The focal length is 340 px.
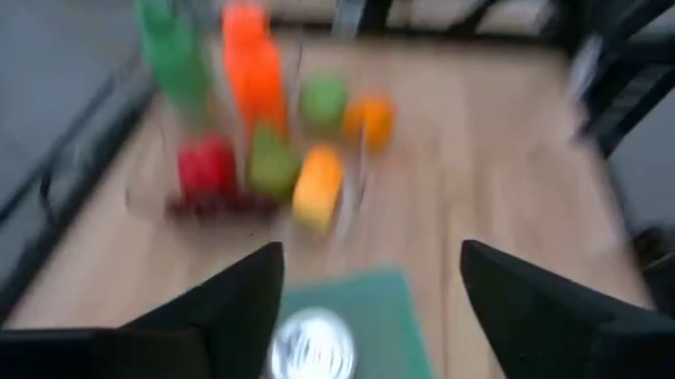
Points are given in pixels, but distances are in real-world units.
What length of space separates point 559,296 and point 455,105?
52.3cm

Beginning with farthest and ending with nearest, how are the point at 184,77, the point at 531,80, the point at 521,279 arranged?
the point at 531,80, the point at 184,77, the point at 521,279

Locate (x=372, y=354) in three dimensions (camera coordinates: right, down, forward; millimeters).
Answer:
(34, 169, 356)

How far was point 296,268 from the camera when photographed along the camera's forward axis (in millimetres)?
406

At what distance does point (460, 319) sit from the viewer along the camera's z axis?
0.373 meters

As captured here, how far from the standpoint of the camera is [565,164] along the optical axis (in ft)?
1.575

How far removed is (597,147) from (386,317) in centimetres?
40.2

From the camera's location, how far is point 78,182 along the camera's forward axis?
46.1 centimetres

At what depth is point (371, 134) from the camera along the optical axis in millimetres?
493

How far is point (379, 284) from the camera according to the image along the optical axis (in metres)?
0.395

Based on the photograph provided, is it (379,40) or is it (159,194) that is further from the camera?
(379,40)

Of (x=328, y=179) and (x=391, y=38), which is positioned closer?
(x=328, y=179)

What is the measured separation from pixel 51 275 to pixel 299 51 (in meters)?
0.502

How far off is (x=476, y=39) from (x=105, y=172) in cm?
66.5

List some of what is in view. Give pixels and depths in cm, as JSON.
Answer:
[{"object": "tin", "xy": [311, 342], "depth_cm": 33.4}]

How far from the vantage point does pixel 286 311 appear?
1.247 ft

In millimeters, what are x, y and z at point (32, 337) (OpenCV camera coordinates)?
(-32, 15, 35)

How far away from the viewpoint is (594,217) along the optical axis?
0.435 metres
